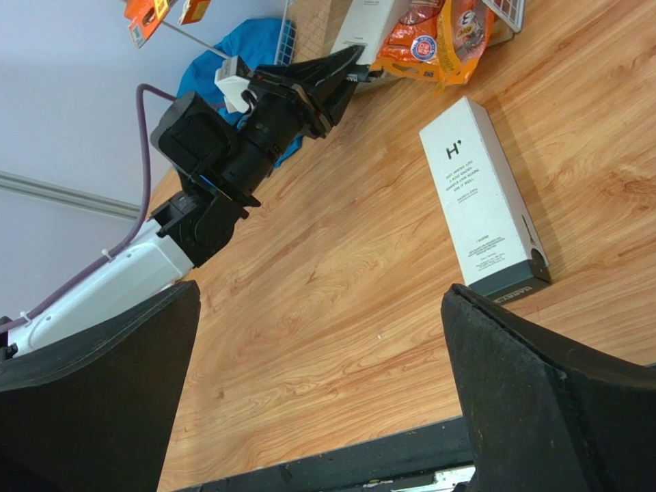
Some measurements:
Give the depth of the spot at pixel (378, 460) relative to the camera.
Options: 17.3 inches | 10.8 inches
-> 17.3 inches
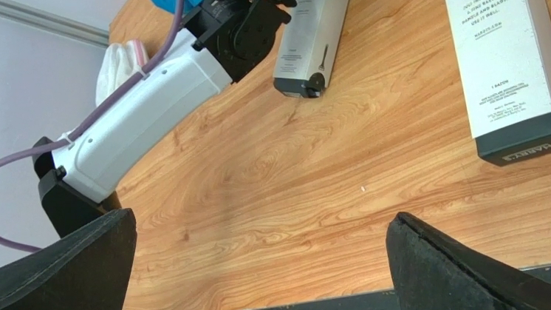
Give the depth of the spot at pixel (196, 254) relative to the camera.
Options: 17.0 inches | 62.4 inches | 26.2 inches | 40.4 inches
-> 26.2 inches
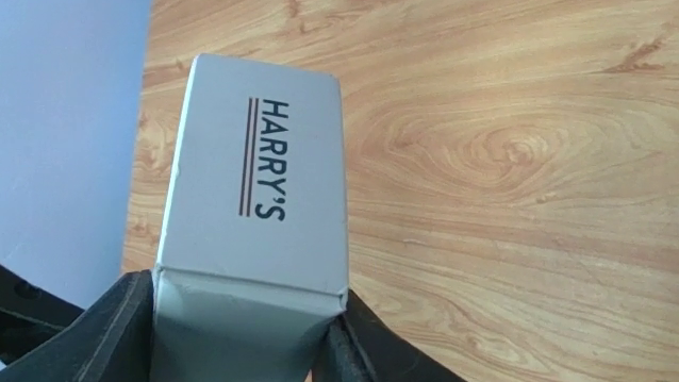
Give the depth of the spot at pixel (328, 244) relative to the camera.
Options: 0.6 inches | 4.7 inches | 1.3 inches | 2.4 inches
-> 4.7 inches
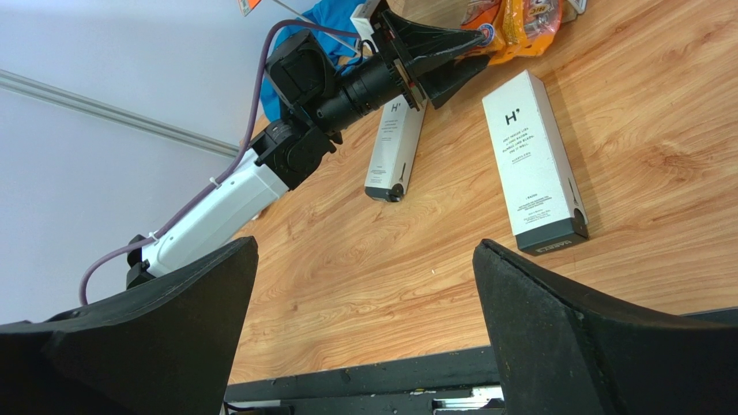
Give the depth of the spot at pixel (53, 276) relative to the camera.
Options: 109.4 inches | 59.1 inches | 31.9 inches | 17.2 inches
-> 31.9 inches
